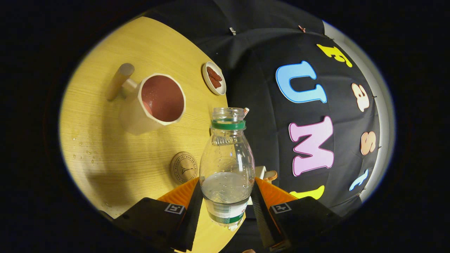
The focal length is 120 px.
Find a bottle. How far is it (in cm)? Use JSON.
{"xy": [227, 162], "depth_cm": 10.0}
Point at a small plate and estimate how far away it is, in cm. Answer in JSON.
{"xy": [220, 91], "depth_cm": 56.7}
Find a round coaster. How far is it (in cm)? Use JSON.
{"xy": [183, 163], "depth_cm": 26.0}
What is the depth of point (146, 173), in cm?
16.6
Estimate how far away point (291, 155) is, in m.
0.556
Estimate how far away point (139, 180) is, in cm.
14.5
